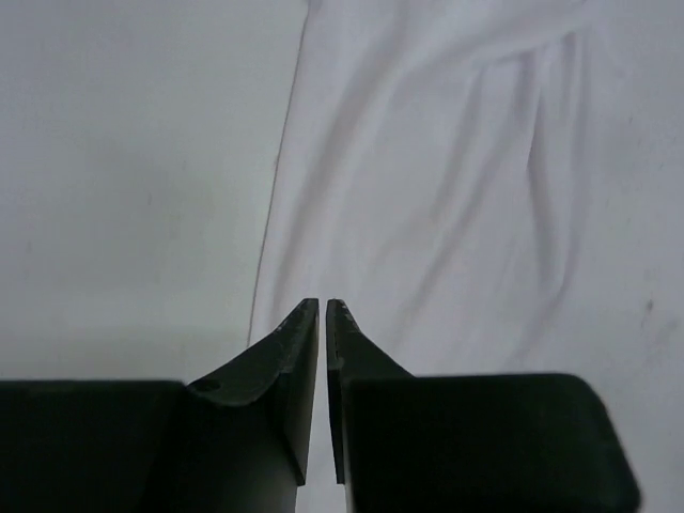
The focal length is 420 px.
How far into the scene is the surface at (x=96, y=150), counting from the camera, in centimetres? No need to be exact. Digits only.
24
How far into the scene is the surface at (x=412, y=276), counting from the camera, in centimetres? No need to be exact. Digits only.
29
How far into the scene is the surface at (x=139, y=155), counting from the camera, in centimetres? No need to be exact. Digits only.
25
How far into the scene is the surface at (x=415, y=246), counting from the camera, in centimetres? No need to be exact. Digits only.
29
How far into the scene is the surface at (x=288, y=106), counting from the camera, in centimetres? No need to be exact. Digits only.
27
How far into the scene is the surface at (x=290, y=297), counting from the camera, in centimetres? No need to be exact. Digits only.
27
